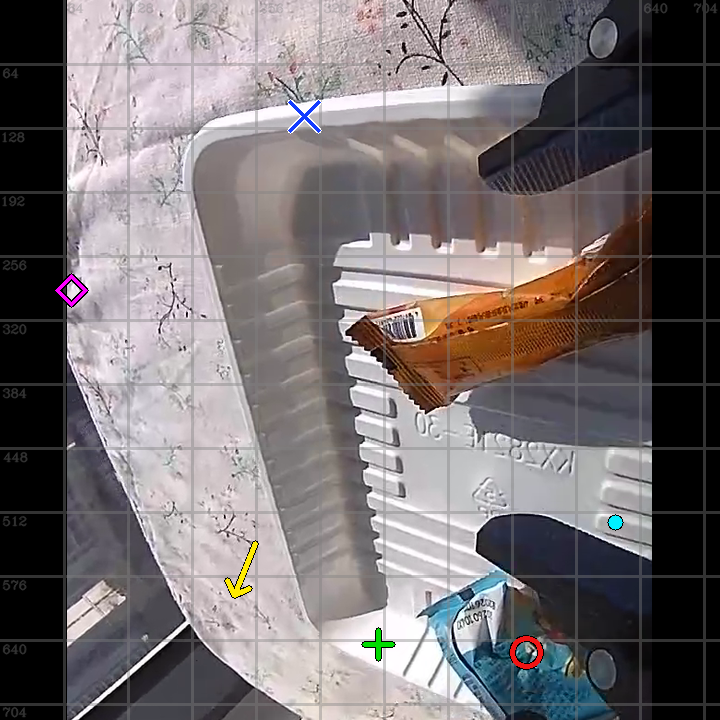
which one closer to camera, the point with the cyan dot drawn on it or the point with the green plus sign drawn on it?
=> The point with the cyan dot drawn on it.
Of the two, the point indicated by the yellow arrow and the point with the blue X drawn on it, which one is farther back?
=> The point indicated by the yellow arrow.
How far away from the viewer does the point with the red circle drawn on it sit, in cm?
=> 23.6 cm.
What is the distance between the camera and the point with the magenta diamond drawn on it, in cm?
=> 38.8 cm.
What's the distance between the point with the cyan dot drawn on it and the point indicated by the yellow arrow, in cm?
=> 34.1 cm.
